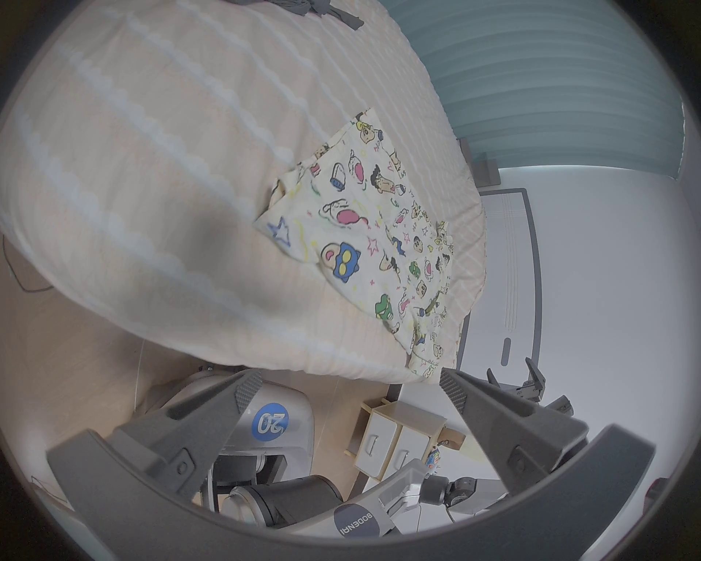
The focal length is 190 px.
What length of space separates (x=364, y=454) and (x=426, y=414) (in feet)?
1.443

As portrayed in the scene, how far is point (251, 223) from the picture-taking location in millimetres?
159

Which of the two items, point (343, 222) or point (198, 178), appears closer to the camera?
point (198, 178)

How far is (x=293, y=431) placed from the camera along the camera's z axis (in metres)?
0.396

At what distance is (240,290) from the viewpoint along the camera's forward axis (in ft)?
0.514

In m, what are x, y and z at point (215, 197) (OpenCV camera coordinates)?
(-0.114, -0.071, 0.132)

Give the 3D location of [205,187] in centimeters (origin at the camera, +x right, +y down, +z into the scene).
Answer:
(-12.0, -7.7, 12.4)

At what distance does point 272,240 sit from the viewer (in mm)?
176

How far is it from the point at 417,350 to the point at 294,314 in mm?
318

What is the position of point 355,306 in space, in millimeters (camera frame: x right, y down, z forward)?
(8, 37, 268)

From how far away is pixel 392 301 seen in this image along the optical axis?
1.044 ft

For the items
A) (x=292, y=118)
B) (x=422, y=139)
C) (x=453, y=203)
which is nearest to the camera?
(x=292, y=118)

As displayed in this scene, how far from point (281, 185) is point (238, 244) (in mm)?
65

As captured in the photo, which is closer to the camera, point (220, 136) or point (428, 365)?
point (220, 136)

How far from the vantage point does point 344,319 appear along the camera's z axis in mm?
256

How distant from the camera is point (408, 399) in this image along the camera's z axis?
1115 mm

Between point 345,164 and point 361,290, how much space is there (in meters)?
0.178

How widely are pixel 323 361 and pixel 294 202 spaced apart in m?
0.204

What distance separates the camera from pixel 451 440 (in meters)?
0.766

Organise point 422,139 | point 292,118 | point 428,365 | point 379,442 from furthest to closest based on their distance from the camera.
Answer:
point 379,442 → point 422,139 → point 428,365 → point 292,118

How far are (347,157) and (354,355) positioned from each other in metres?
0.298

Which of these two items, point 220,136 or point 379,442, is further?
point 379,442

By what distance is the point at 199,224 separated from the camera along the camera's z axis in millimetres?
125
